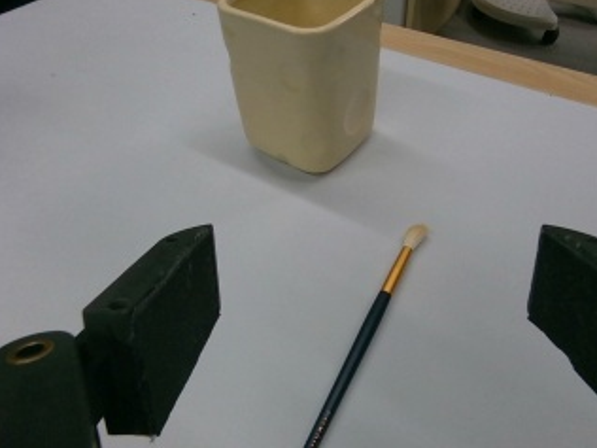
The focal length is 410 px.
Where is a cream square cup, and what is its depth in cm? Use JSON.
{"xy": [303, 80], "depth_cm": 23.3}
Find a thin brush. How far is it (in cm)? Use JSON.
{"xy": [367, 339], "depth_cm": 21.2}
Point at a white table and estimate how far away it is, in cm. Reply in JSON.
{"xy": [80, 165], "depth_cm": 30.9}
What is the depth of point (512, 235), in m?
0.260
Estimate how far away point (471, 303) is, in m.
0.229
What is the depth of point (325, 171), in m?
0.291
